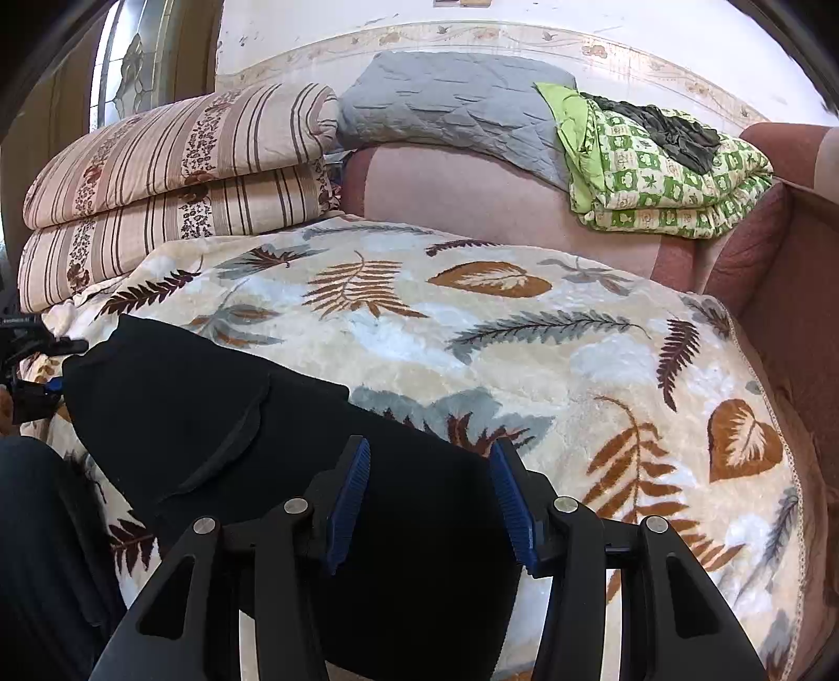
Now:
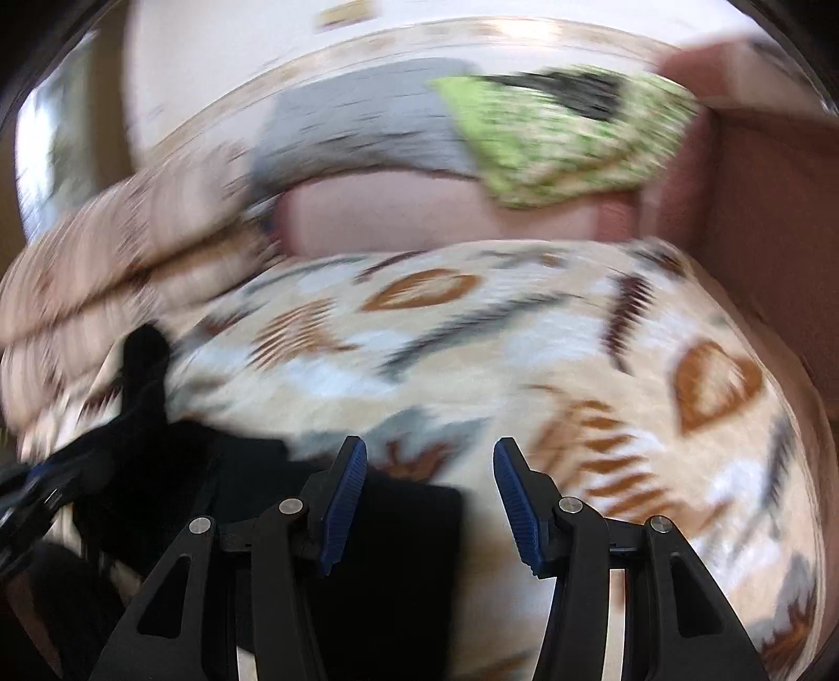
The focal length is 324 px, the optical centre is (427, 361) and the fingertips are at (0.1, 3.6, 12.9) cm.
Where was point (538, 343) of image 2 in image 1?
[604, 359]
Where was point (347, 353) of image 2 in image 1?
[413, 320]
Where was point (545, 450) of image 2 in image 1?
[605, 459]
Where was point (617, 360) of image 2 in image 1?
[667, 394]
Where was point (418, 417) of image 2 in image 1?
[482, 400]
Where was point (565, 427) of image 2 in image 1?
[625, 442]
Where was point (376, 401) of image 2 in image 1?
[440, 374]
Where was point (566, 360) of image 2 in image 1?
[633, 381]
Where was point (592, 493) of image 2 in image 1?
[638, 510]
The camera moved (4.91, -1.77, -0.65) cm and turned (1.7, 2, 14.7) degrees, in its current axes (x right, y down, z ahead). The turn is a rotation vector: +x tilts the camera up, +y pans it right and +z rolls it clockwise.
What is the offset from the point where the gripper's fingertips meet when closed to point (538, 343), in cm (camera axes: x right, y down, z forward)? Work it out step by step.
Match in image 1: (604, 359)
Lens distortion: too large to triangulate
Depth by eye ≈ 27.3 cm
Right of the camera ≈ 9.7 cm
Down from the camera ≈ -1.6 cm
From the fingertips = (right, down, depth) - fingertips = (9.7, -1.6, 27.3) - (0.1, 3.6, 12.9) = (9.6, -5.2, 14.4) cm
Would closing now pinch that exact spot? no
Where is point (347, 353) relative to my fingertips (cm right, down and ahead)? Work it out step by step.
Match in image 1: (413, 320)
Lens distortion: small
Corrected for the turn = (413, 320) rotated by (-1.7, -2, -14.7) degrees = (393, 336)
Shift in x = 393 - 347 = 46 px
Pixels from centre = 393 - 427 = -34 px
Depth = (focal length * move right - pixels from centre * move ahead) / shift = (324 * 4.91 - (-34) * (-0.65)) / 46 = (1590.84 - 22.1) / 46 = 1568.74 / 46 = 34.1 cm
Right of the camera ≈ -8.6 cm
Down from the camera ≈ -0.9 cm
From the fingertips = (right, down, depth) - fingertips = (-8.6, -0.9, 34.1) - (0.1, 3.6, 12.9) = (-8.7, -4.5, 21.2) cm
Would closing now pinch that exact spot? no
